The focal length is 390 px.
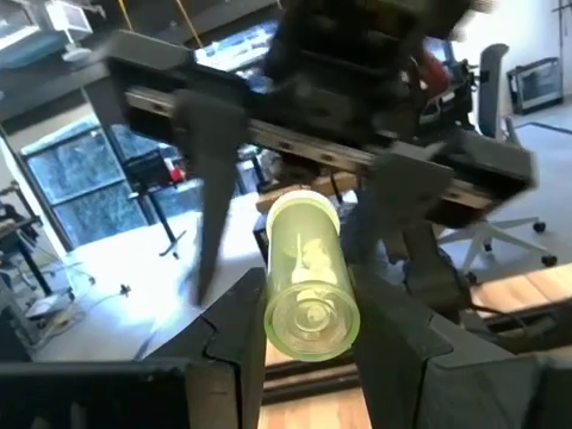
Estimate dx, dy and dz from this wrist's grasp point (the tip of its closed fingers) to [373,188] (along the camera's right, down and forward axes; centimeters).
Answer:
(3.0, -3.0, 4.8)

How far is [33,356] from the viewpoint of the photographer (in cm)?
307.3

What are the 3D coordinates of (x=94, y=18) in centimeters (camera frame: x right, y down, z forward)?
(-208.4, -213.5, 408.9)

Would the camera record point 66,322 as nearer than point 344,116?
No

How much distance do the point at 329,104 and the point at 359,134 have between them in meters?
0.018

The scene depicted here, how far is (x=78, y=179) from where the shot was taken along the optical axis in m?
4.568

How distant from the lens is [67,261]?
4665 mm

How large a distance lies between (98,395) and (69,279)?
4.852m

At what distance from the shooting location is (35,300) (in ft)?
12.148

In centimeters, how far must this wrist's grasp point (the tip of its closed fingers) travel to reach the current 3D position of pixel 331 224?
2.2

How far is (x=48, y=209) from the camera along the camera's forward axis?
15.315 feet

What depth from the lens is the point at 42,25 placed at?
3669mm

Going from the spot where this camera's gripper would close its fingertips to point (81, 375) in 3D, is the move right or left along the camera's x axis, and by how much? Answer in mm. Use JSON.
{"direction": "left", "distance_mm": 24}

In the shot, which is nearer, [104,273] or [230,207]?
[230,207]

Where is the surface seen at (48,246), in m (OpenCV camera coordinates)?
(-2.811, 0.373, 4.397)

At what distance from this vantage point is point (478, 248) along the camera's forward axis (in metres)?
2.397

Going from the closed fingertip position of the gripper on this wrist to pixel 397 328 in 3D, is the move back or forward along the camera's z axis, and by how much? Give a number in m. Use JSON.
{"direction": "back", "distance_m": 0.040}

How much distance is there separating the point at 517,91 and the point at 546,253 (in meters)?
2.772

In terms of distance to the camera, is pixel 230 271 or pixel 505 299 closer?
pixel 505 299

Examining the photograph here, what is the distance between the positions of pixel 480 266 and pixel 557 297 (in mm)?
1807

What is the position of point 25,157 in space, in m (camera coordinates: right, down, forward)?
(-3.154, -0.686, 4.493)

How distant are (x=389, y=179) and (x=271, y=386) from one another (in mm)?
584

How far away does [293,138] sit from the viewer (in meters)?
0.169

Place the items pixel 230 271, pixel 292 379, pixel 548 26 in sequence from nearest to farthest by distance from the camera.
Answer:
pixel 292 379, pixel 230 271, pixel 548 26

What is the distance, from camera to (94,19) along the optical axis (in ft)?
13.428

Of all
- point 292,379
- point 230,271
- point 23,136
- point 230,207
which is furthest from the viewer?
point 23,136

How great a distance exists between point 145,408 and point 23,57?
520.8cm
